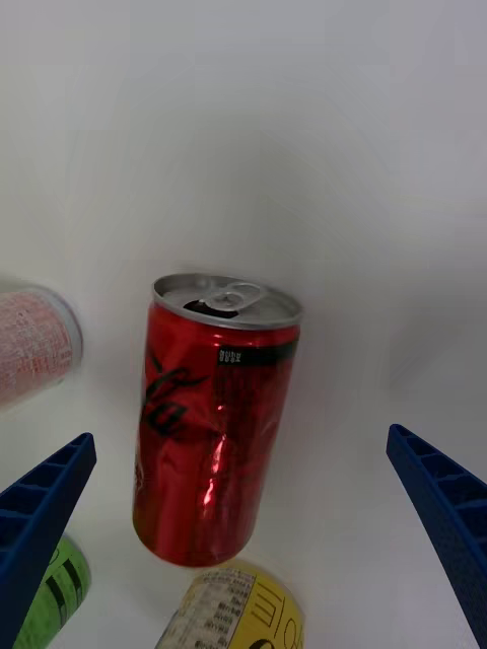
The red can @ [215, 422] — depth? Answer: 12.6 cm or so.
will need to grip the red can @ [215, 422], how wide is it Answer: It measures about 5.0 cm.
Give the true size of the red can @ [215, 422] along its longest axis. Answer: Around 11.1 cm long.
